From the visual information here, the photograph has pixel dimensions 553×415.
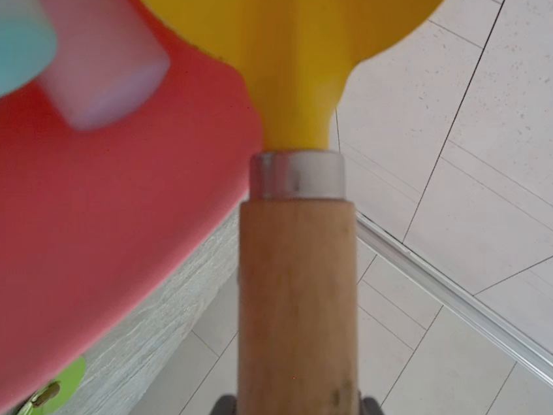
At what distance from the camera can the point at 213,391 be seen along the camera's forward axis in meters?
0.750

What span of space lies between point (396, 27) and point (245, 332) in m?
0.056

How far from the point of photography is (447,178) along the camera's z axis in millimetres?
410

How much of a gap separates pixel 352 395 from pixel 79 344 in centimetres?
5.3

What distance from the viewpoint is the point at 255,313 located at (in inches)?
2.67

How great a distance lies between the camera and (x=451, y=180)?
1.337 ft

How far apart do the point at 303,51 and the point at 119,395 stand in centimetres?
65.7

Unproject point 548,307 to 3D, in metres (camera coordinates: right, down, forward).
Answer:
(0.313, 0.106, 0.497)

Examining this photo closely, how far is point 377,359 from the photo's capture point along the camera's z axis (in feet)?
2.363

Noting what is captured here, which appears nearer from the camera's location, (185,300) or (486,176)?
(486,176)

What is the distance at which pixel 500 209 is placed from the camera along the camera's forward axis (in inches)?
15.18

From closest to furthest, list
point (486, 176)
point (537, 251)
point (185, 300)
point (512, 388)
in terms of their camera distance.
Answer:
point (486, 176), point (537, 251), point (185, 300), point (512, 388)

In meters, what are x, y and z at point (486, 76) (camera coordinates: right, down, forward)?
(0.129, -0.075, 0.256)

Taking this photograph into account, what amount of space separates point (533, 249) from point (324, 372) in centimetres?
41.3

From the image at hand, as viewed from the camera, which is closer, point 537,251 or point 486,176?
point 486,176

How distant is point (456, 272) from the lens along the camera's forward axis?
638mm

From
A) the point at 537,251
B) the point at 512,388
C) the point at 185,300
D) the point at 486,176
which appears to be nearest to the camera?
the point at 486,176

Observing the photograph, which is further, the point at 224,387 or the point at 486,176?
the point at 224,387

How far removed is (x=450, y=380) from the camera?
69.6 centimetres

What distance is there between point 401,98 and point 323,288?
0.310 m

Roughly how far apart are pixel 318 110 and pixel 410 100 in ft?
0.957

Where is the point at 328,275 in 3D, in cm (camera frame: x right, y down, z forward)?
(0.8, 0.9, 6.6)

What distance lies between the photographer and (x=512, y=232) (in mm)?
409
